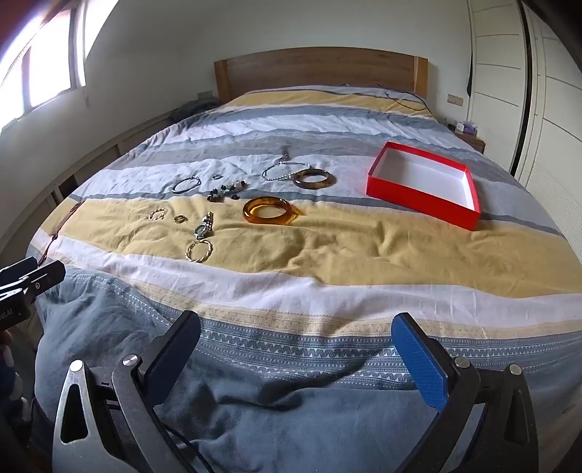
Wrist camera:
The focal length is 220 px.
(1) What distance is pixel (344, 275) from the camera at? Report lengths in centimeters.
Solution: It's about 24.6cm away.
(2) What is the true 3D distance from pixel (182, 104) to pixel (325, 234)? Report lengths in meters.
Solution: They're about 2.363m apart.
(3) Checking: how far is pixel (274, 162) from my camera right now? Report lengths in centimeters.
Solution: Estimated at 49.2cm.
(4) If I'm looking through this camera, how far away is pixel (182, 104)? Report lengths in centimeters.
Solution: Approximately 172.2cm.
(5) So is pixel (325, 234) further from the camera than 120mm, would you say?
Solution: yes
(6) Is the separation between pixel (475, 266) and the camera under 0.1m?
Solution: no
